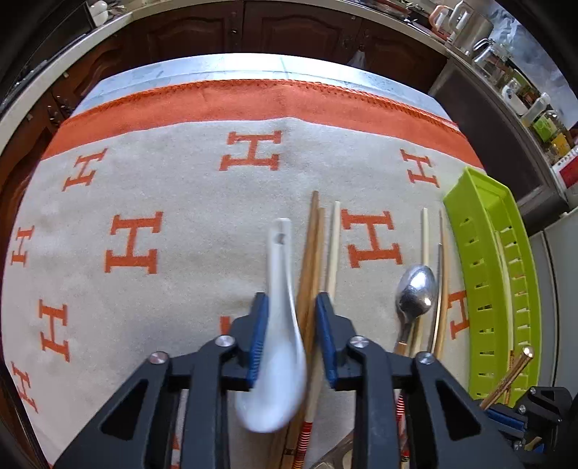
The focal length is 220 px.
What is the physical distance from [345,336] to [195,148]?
173 millimetres

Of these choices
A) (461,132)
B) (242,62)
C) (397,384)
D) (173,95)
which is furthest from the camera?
(461,132)

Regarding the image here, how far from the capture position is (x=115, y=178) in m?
0.142

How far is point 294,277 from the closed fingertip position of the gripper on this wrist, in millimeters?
16

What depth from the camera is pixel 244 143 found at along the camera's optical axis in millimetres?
170

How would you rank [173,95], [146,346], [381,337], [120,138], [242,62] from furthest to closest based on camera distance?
[242,62]
[173,95]
[120,138]
[381,337]
[146,346]

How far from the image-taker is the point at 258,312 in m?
0.101

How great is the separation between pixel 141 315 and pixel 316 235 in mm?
127

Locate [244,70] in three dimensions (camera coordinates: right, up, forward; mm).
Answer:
(-58, 234, 226)

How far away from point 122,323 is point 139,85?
306 millimetres

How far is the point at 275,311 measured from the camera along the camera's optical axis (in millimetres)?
124

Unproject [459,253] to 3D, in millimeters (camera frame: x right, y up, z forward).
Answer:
(166, -8, 168)

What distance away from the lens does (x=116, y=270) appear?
0.119m

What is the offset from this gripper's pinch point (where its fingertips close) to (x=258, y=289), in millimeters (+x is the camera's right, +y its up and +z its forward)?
(-17, 8, 1)

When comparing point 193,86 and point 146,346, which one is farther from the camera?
point 193,86

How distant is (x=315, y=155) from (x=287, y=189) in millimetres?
46

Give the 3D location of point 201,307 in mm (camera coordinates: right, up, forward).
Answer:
(-51, -37, 122)

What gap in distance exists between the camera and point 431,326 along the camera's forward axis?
13.8 centimetres

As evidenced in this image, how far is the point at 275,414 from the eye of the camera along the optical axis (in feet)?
0.297

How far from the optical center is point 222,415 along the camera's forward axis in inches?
1.90

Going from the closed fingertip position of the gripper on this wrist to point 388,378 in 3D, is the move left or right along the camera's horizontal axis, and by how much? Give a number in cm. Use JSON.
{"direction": "right", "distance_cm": 3.3}

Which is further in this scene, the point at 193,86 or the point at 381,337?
the point at 193,86

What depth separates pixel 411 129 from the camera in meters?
0.226

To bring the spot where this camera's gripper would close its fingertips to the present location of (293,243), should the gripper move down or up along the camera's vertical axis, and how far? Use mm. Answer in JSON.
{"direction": "up", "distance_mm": 36}

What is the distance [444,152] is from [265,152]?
0.241 m

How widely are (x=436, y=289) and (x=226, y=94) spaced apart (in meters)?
0.278
